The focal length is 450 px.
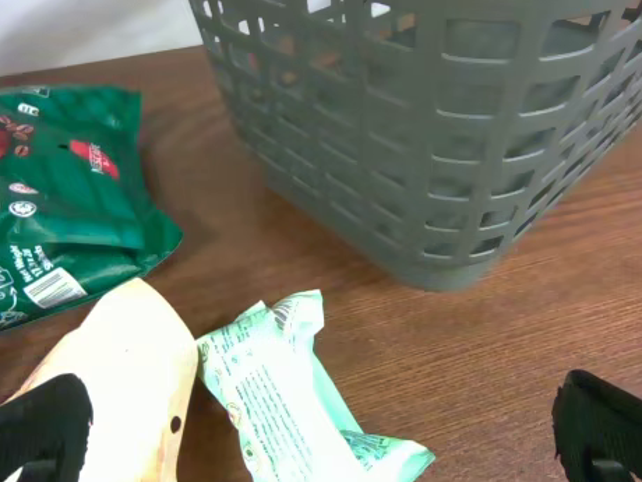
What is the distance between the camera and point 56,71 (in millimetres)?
534

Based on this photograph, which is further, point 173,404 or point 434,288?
point 434,288

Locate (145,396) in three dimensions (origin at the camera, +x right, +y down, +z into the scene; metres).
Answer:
(-0.080, 0.071, 0.210)

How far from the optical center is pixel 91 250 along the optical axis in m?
0.269

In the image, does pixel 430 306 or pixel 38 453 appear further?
pixel 430 306

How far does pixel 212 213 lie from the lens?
0.343m

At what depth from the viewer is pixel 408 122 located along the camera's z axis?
185mm

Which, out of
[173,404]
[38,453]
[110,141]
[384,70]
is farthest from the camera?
[110,141]

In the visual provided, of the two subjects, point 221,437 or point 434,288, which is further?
point 434,288

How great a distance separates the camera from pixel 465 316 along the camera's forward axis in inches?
10.50

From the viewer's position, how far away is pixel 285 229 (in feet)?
1.071

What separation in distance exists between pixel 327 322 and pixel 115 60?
45.5 cm

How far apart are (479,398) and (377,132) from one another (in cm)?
14.6

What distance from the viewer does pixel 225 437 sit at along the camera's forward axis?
226 millimetres

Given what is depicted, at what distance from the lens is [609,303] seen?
267mm

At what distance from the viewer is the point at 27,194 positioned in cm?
26.6

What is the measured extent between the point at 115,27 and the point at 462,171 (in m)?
0.507

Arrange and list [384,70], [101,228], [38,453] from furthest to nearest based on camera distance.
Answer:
[101,228] → [384,70] → [38,453]

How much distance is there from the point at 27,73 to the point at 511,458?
623mm

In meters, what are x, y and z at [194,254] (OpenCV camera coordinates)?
(-0.086, 0.009, 0.314)

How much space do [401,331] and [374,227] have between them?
2.47 inches

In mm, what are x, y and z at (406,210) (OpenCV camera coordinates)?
(43, -16, 228)
